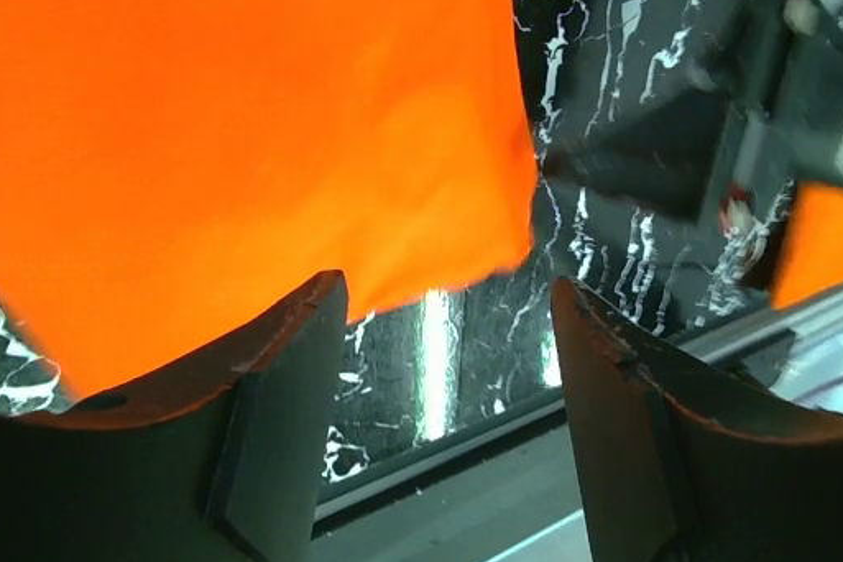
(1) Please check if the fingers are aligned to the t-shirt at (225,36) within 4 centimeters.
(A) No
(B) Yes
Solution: A
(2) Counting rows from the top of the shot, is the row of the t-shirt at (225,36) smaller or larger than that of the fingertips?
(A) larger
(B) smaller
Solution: B
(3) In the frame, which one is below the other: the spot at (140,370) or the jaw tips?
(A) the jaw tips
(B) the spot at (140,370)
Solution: B
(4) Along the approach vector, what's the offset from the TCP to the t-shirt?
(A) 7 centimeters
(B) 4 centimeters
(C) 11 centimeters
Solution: C
